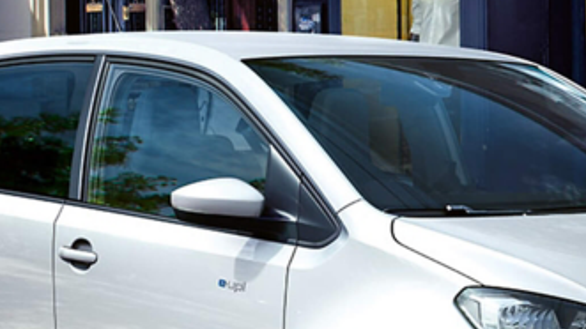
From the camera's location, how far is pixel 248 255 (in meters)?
5.71

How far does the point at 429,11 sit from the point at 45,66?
27.0 feet

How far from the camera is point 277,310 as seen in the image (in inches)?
220

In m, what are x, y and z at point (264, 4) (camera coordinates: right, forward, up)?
(-0.23, 16.06, 1.30)

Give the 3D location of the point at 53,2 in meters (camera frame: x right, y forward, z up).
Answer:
(-2.11, 17.41, 1.43)

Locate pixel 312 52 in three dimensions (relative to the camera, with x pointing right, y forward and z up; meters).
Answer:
(0.06, 6.31, 0.36)

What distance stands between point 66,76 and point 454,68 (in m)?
1.30

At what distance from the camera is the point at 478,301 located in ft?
16.9

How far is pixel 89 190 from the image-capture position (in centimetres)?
633

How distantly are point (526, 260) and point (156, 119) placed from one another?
1540 mm

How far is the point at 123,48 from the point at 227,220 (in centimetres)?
93

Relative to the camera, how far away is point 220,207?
5666mm

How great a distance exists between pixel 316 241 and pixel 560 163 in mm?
947

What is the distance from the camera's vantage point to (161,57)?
630 centimetres

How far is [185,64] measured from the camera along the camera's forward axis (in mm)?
6222

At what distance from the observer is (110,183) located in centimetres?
629

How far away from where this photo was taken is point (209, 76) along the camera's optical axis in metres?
6.13
